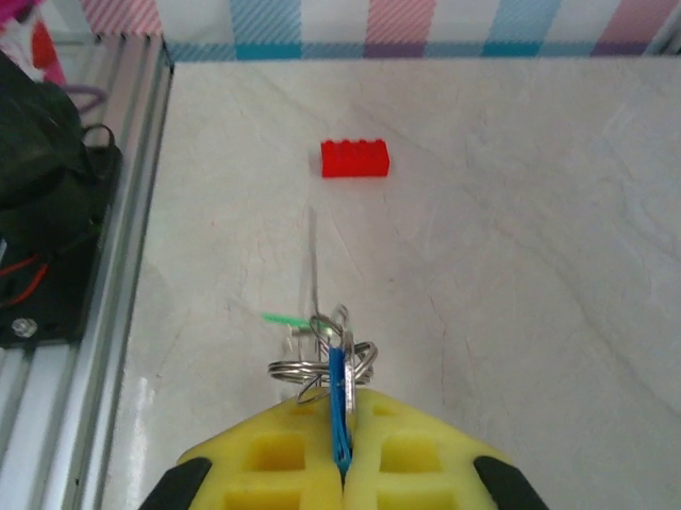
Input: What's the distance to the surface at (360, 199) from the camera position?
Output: 38.8 cm
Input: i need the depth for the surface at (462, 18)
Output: 55.6 cm
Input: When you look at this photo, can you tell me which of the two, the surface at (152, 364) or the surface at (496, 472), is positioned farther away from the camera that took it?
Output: the surface at (152, 364)
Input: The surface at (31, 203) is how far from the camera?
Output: 26.6 cm
